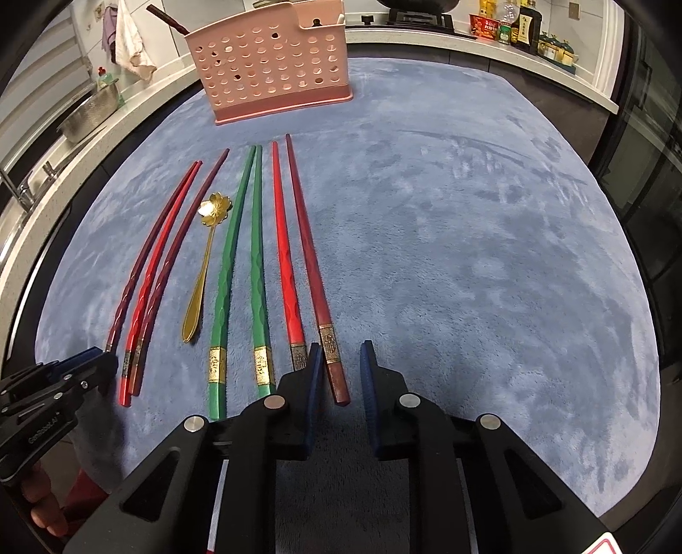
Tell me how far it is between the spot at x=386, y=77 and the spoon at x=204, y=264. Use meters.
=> Roughly 0.376 m.
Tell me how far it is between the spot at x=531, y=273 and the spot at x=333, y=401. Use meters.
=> Roughly 0.139 m.
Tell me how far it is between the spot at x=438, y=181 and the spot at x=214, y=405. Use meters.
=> Roughly 0.207 m.
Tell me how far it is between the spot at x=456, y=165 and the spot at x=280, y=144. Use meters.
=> Roughly 0.163 m.
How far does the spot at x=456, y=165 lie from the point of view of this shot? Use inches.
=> Roughly 7.4 in.
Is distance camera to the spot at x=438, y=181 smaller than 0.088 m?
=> No.
